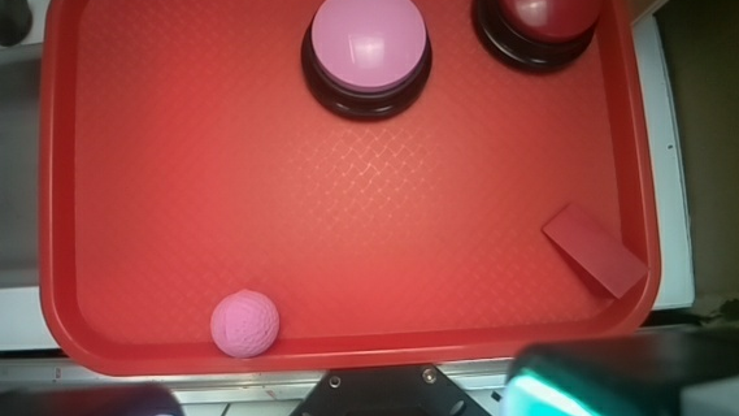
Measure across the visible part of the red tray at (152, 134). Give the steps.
Real span ≈ 41.7 cm
Edge pixels: (42, 157), (648, 157)
Apparent span = 648 − 42 = 606 px
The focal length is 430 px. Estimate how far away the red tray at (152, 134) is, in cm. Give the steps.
Depth = focal length × real span / apparent span = 430 × 41.7 / 606 = 29.6 cm
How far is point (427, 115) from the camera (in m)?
0.297
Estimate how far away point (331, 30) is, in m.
0.264
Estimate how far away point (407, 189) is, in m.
0.294
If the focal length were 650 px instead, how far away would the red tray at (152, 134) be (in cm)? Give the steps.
Depth = focal length × real span / apparent span = 650 × 41.7 / 606 = 44.7 cm
